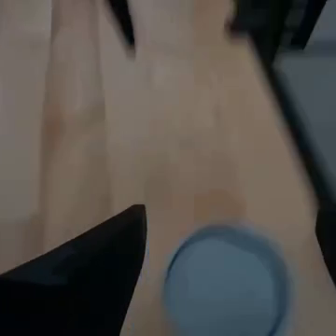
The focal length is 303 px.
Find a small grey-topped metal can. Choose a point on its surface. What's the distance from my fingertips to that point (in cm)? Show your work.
Where the fingertips would meet: at (239, 223), depth ≈ 11.0 cm
Small grey-topped metal can: at (225, 281), depth ≈ 15.5 cm
Forward = object depth - fingertip depth = 15.5 - 11.0 = 4.5 cm
Right of the fingertips ≈ -0.3 cm
Down from the fingertips ≈ 3.8 cm
Distance = √(forward² + right² + down²) = √(4.5² + (-0.3)² + 3.8²) = 5.9 cm
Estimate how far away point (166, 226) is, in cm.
21.7
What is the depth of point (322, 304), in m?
0.202
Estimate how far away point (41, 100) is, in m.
0.262
